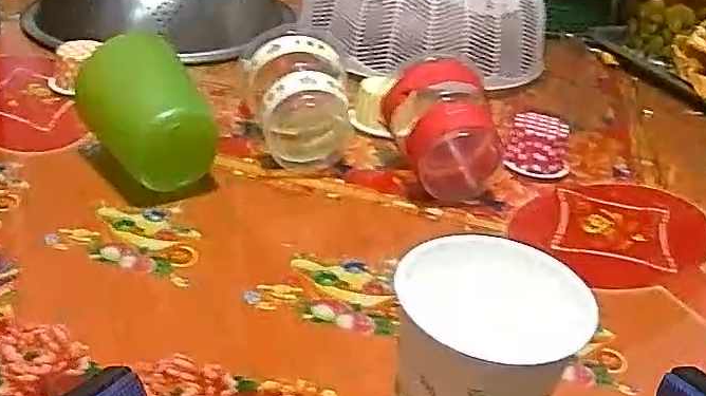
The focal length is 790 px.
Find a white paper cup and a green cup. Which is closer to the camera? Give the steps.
White paper cup: at (484, 364), depth ≈ 23.6 cm
Green cup: at (146, 111), depth ≈ 40.1 cm
Compare the depths: 23.6 < 40.1
Closer: white paper cup
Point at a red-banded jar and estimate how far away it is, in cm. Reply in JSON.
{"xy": [447, 132], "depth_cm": 43.9}
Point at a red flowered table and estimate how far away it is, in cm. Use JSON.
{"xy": [294, 248], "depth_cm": 40.7}
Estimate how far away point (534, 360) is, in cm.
23.8
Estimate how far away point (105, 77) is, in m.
0.42
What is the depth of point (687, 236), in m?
0.48
